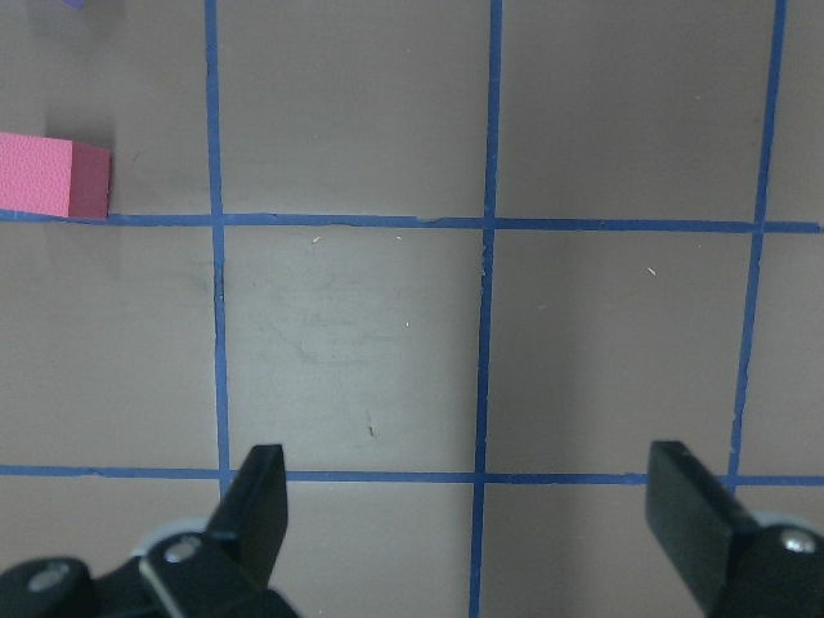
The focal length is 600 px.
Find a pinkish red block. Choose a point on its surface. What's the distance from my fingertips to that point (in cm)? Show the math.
Where the fingertips would meet: pixel (466, 453), depth ≈ 15.9 cm
Pinkish red block: pixel (49, 177), depth ≈ 46.5 cm
Ahead = object depth - fingertip depth = 46.5 - 15.9 = 30.6 cm
Right of the fingertips ≈ -30.1 cm
Down from the fingertips ≈ -14.0 cm
Total distance = √(ahead² + right² + down²) = √(30.6² + (-30.1)² + (-14.0)²) = 45.1 cm
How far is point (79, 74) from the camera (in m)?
0.510
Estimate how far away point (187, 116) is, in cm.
51.6
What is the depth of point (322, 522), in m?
0.574
